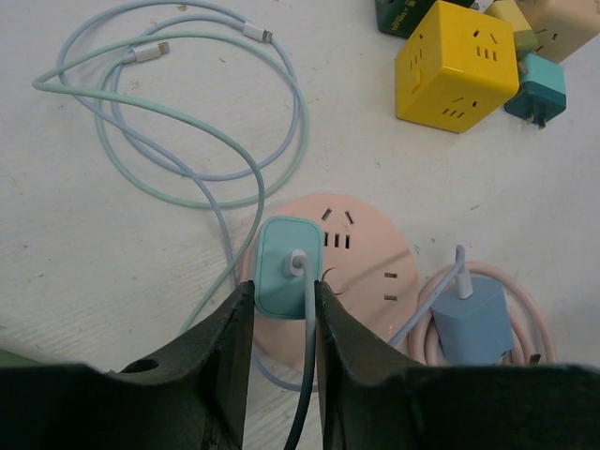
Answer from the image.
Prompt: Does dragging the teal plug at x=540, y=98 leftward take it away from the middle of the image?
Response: No

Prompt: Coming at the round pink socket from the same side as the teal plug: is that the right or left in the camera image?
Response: Right

